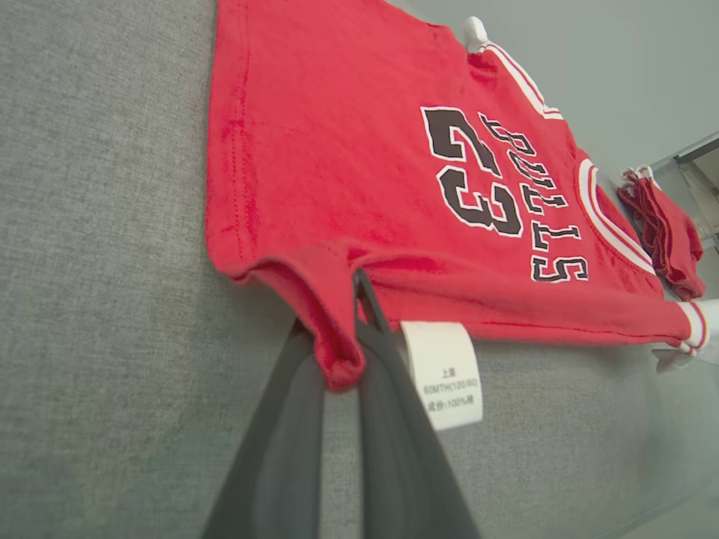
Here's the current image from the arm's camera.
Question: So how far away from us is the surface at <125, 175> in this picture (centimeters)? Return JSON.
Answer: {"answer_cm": 12.6}

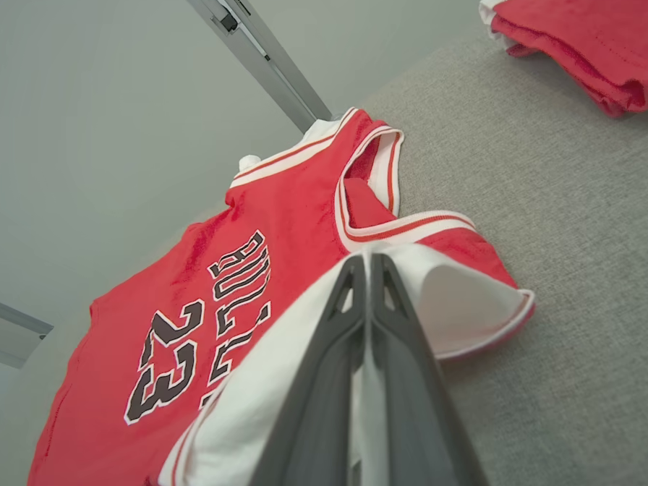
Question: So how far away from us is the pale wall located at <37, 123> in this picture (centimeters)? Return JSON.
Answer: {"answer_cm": 70.4}

